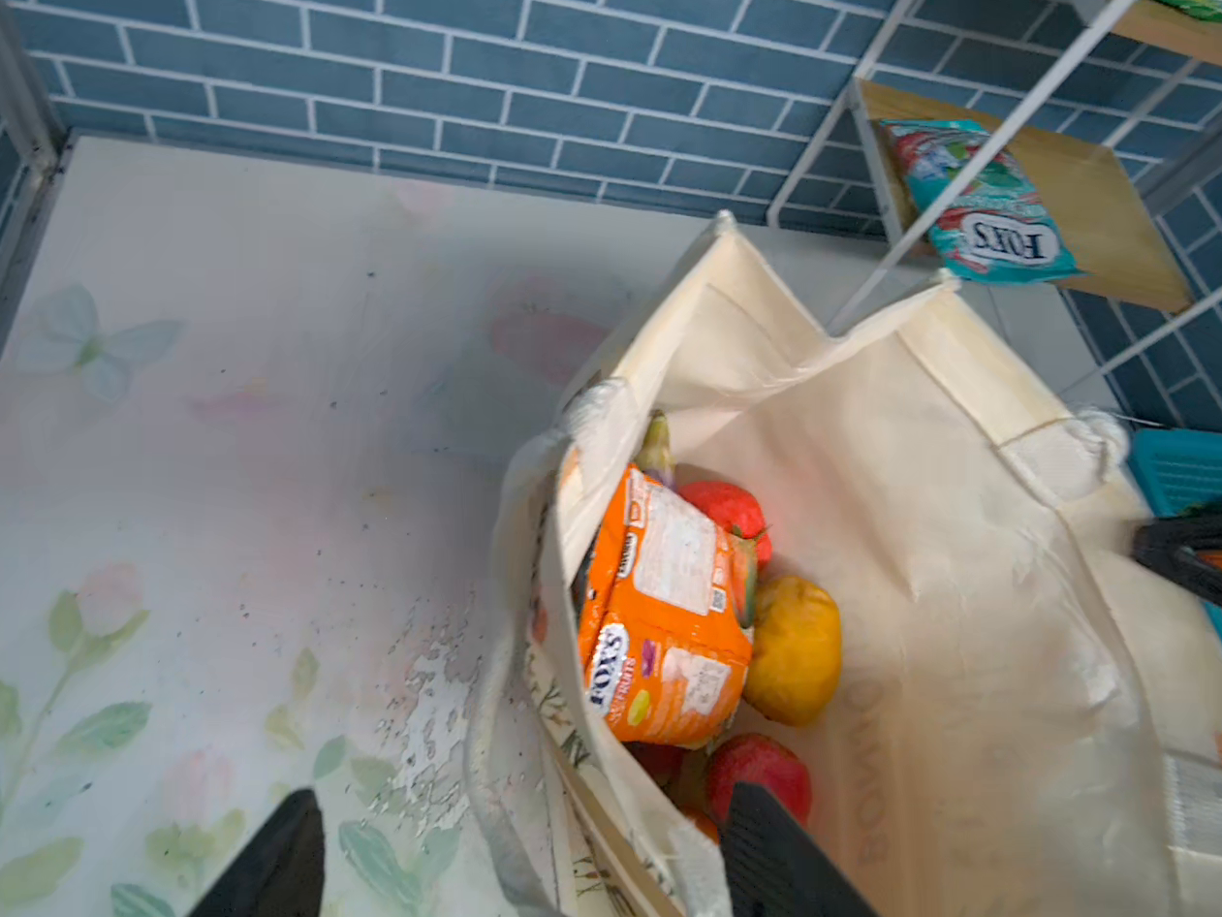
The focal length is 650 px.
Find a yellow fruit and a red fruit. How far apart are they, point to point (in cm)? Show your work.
Yellow fruit: at (795, 669), depth ≈ 38.8 cm
Red fruit: at (750, 758), depth ≈ 38.1 cm
Difference in the image plane ≈ 5.4 cm
Depth difference = 38.8 - 38.1 = 0.7 cm
Distance = √(difference in the image plane² + depth difference²) = √(5.4² + 0.7²) = 5.4 cm
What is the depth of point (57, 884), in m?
0.37
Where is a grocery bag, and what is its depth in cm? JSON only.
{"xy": [983, 745], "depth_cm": 32.1}
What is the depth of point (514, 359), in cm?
59.2
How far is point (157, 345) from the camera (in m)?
0.53
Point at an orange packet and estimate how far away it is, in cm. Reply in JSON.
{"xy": [666, 648], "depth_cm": 32.9}
